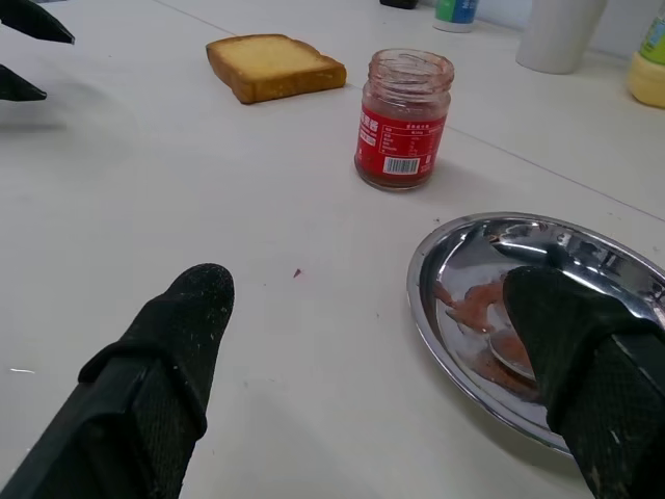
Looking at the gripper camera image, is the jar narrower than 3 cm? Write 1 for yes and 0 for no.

0

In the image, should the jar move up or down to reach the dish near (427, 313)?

down

